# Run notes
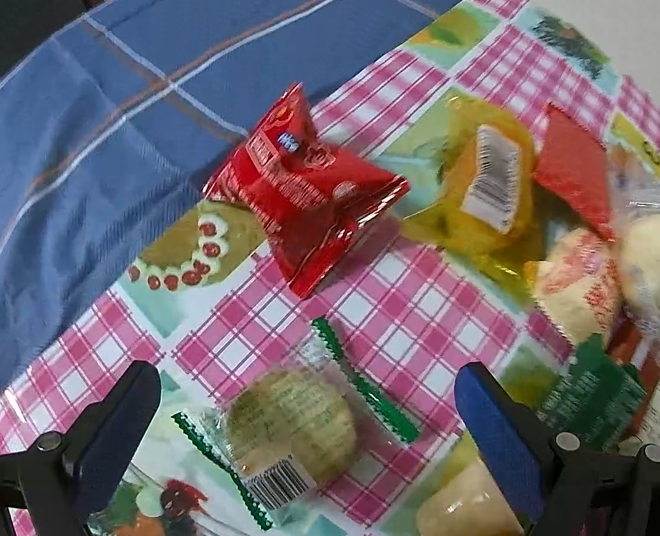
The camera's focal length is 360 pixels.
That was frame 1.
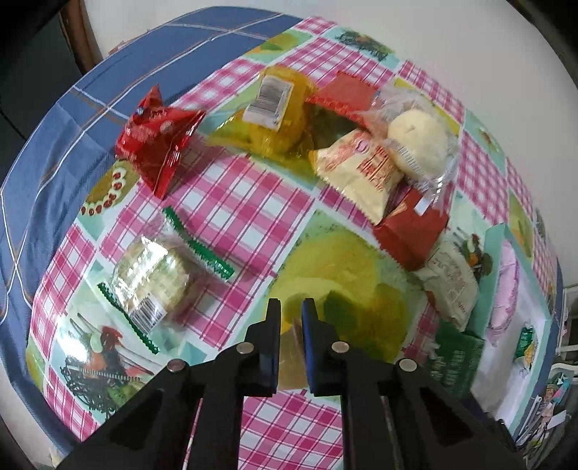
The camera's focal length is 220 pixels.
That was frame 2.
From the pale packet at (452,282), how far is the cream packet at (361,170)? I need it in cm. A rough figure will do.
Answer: About 12 cm.
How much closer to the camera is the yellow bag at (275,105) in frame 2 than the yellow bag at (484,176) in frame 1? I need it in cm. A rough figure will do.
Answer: 2 cm.
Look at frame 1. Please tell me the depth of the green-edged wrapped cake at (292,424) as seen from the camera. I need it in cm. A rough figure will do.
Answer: About 13 cm.
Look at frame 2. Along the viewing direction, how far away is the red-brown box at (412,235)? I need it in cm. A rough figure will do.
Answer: About 14 cm.
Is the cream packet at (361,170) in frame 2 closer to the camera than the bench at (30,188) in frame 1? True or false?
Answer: True.
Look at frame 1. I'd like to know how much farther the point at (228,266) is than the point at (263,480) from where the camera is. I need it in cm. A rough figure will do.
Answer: About 5 cm.
